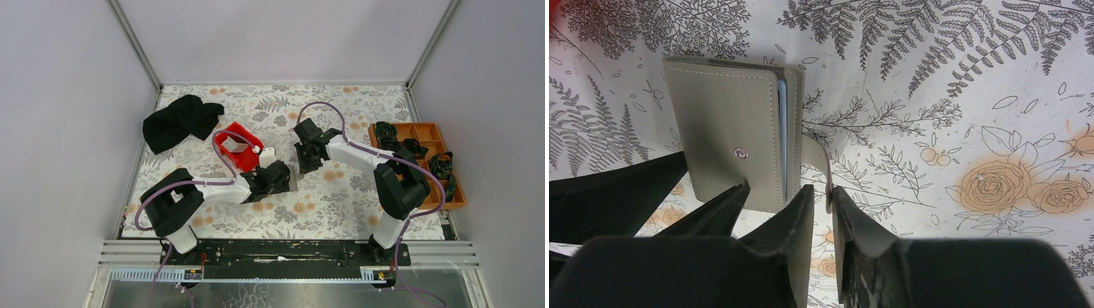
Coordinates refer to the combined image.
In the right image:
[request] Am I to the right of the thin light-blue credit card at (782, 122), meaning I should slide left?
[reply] Yes
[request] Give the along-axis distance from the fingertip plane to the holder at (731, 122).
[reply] 3.9 cm
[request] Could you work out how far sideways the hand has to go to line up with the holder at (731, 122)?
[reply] Left 5.4 cm
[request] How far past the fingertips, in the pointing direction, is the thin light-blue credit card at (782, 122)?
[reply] 3.7 cm
